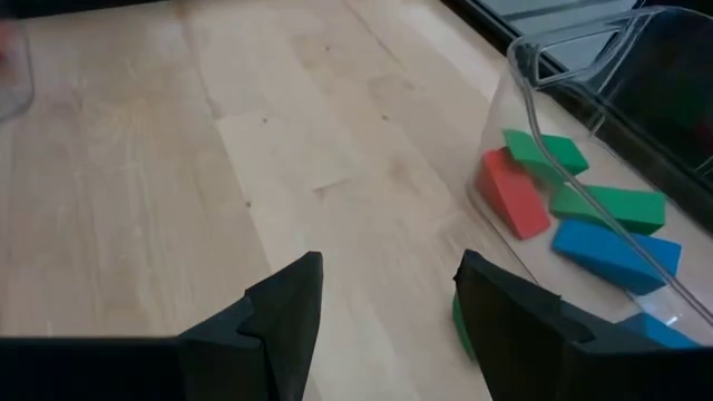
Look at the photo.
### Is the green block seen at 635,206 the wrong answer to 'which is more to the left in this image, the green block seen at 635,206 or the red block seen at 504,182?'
yes

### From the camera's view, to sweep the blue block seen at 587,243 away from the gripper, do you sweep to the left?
no

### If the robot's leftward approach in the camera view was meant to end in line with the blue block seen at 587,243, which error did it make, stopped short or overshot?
overshot

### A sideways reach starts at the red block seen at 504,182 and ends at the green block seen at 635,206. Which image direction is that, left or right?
right

